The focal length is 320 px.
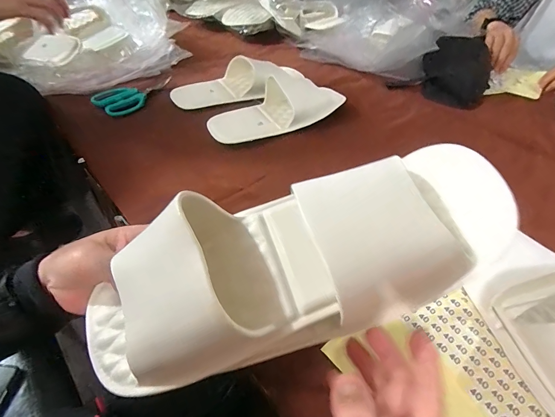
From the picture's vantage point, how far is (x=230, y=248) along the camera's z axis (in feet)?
0.80

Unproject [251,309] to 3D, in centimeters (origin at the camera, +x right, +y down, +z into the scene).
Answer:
(-1.8, 7.0, 22.4)

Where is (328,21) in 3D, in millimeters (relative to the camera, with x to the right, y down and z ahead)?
(139, -511, 876)

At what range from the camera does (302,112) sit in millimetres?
573

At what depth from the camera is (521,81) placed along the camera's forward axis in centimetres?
76.4

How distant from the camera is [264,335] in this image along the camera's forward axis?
0.21 m

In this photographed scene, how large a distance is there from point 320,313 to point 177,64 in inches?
26.83

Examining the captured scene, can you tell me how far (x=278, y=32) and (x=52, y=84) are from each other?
55.0 centimetres

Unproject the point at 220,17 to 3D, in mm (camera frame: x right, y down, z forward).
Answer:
(-154, -510, 857)

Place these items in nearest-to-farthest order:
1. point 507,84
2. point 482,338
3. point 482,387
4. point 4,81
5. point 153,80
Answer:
point 482,387, point 482,338, point 4,81, point 153,80, point 507,84

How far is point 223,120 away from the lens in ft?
1.84

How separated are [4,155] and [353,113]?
0.68 metres

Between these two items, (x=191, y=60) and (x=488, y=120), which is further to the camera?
(x=191, y=60)

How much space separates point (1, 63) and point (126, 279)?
2.259 feet

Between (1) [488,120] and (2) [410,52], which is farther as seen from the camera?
(2) [410,52]

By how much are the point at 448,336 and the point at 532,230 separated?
0.807ft

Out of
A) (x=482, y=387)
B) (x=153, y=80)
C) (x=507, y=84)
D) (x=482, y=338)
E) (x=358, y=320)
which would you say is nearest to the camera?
(x=358, y=320)

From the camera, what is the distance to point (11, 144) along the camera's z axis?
2.015 feet

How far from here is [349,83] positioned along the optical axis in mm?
720

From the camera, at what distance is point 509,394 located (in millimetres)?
293

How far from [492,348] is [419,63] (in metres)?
0.60

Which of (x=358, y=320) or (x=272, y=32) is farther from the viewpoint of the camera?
(x=272, y=32)

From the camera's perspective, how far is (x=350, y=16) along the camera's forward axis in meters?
0.90
